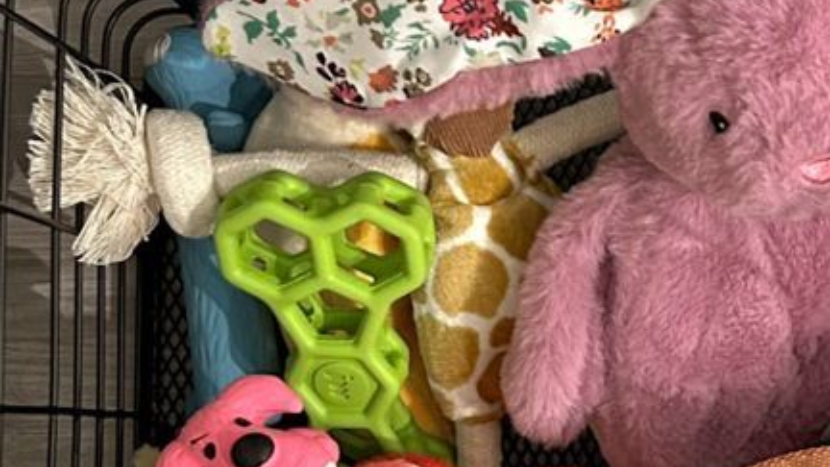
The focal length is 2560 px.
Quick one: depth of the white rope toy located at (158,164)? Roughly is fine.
The depth is 90cm.
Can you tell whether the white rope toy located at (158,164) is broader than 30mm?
Yes.
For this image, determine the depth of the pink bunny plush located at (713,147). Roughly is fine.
I'd say 84cm.
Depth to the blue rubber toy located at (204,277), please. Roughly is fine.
It's 92cm away.
